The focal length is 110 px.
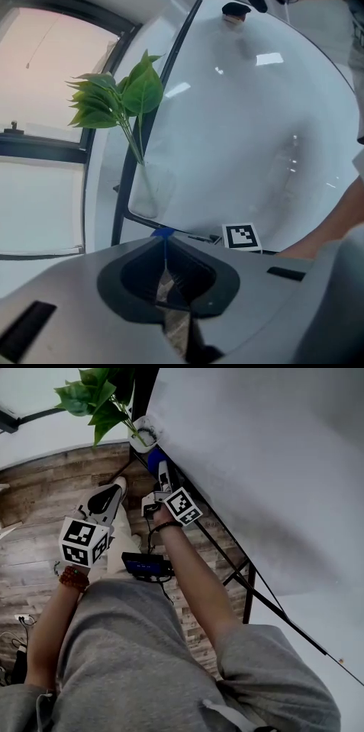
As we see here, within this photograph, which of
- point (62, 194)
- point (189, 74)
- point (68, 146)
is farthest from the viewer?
point (62, 194)

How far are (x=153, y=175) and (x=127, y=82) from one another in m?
0.181

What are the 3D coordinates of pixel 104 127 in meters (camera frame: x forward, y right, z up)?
(0.179, -0.148, 0.106)

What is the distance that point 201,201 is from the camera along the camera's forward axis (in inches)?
10.61

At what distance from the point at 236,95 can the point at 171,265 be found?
329 millimetres

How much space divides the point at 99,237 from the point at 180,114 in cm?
56.8

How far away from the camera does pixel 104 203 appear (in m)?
0.367

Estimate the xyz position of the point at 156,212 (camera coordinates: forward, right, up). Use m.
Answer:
(0.226, -0.052, -0.063)

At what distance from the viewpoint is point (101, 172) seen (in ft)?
1.135

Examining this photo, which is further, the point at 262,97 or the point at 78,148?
the point at 78,148

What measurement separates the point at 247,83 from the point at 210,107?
119 millimetres

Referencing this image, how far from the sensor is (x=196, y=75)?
21.0 centimetres

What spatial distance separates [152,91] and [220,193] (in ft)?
0.786

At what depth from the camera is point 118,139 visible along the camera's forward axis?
12.44 inches

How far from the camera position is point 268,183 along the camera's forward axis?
25.3cm

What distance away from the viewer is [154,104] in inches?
6.10

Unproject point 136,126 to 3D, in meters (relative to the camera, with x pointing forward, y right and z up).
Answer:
(0.228, -0.099, 0.125)

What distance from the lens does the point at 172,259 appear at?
9.1 centimetres

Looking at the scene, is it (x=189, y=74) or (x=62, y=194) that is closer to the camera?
(x=189, y=74)

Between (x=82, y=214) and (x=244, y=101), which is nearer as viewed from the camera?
(x=244, y=101)

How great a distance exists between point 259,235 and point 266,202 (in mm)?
100

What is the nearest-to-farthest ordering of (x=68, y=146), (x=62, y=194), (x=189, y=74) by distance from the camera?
(x=189, y=74) → (x=68, y=146) → (x=62, y=194)

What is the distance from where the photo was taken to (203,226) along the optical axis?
283 mm
